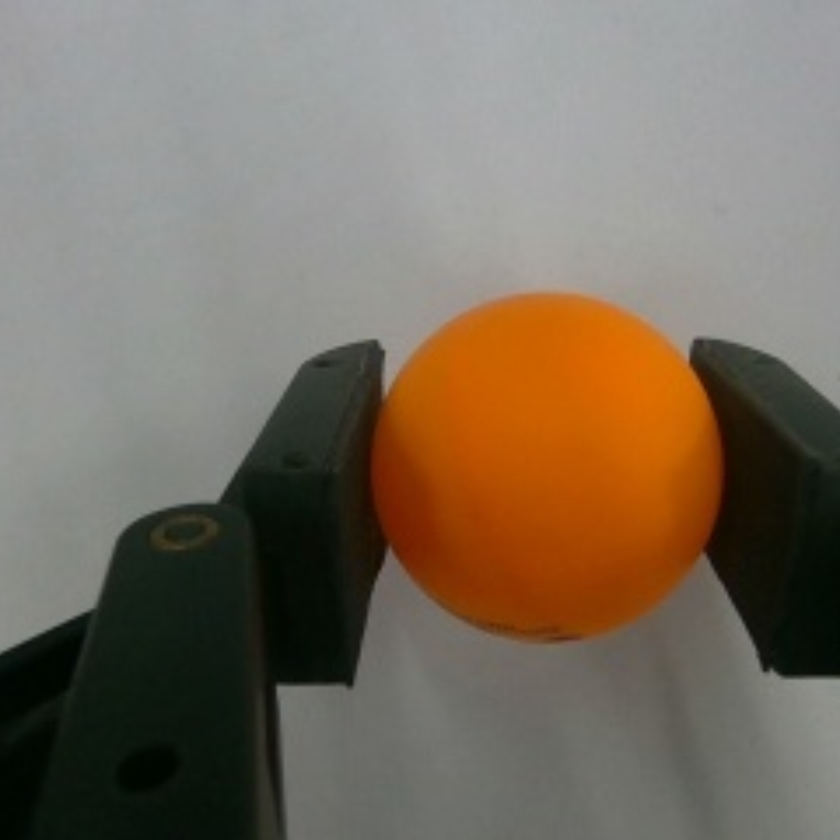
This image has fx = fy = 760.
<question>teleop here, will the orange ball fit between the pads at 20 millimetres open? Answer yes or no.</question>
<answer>No</answer>
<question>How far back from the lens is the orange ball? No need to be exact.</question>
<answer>~84 millimetres</answer>
